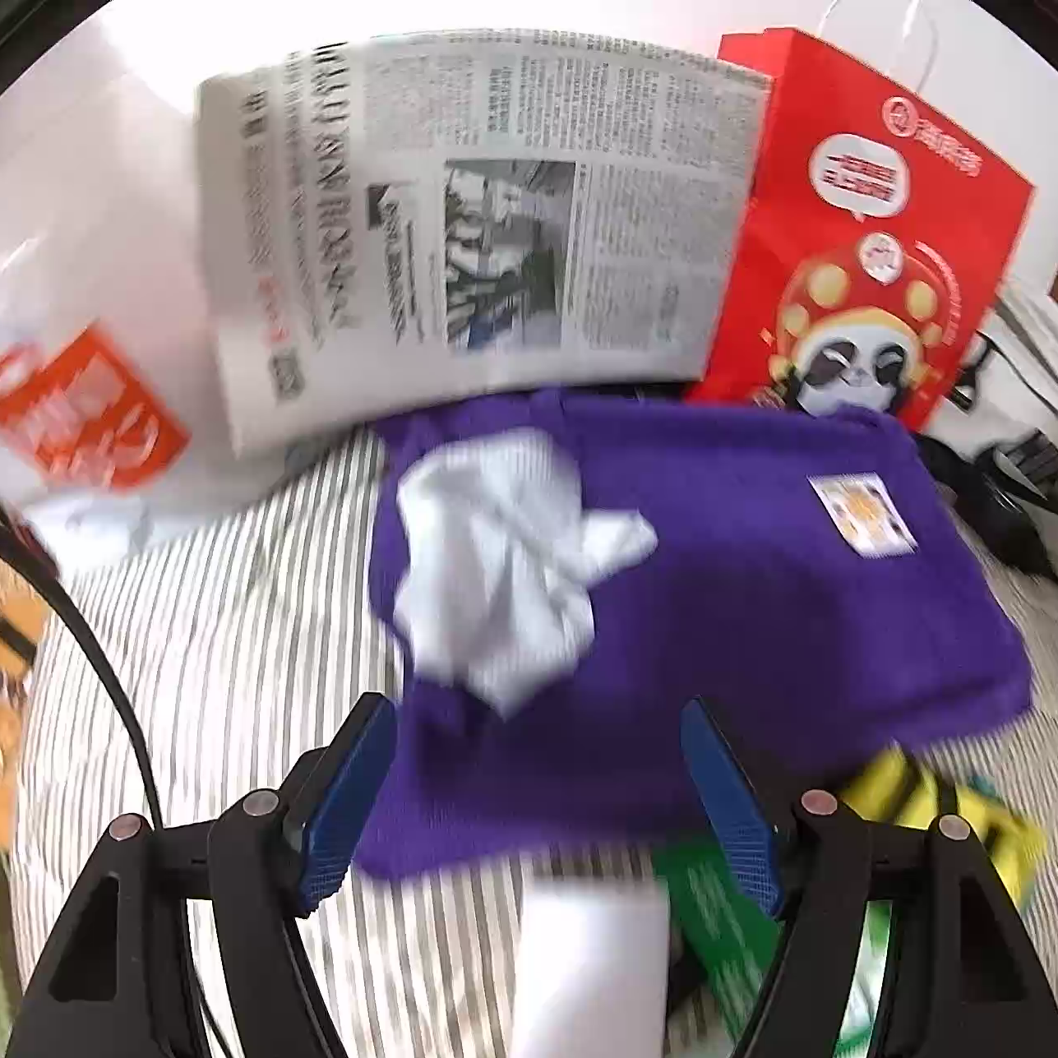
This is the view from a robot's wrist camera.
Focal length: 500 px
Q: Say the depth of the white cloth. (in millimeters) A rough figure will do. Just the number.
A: 203
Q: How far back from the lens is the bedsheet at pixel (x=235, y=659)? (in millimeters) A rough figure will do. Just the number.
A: 215
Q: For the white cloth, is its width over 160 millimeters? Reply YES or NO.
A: NO
